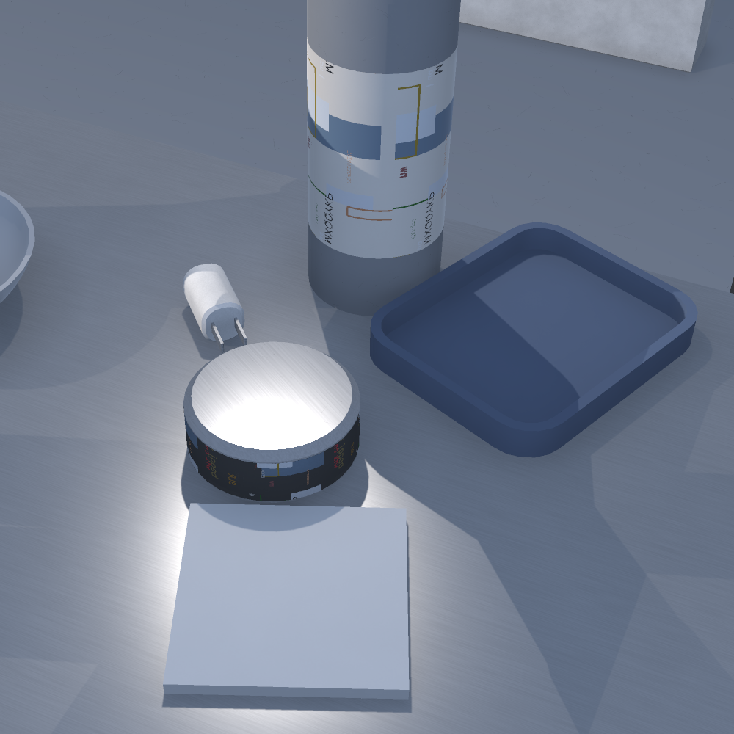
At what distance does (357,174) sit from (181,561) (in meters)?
0.219

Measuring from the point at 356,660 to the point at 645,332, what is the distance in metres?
0.274

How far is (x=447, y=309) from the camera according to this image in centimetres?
73.2

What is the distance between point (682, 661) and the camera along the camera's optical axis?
55.9 cm

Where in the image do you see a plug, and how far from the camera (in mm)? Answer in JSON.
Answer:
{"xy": [214, 304], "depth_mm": 695}

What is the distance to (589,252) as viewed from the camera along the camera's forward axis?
0.755m

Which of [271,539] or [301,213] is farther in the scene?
[301,213]

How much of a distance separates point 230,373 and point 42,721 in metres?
0.189

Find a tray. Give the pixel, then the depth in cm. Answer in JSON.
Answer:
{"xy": [532, 337], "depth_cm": 71.6}

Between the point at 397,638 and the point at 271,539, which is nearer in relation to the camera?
the point at 397,638

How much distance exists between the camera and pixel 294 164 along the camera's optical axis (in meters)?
2.175

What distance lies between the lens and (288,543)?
59.5cm

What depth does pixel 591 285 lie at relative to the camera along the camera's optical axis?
0.753 m

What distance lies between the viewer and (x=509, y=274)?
0.758 m

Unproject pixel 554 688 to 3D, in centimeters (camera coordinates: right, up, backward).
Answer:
(7.8, -13.4, -54.8)

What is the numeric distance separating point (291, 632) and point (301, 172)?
1.661 meters

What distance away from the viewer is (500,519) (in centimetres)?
61.9

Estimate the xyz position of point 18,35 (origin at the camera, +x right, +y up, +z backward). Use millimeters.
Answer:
(-661, 629, -2493)

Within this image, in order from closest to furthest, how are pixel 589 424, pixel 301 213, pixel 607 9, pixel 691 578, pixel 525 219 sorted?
1. pixel 691 578
2. pixel 589 424
3. pixel 301 213
4. pixel 525 219
5. pixel 607 9
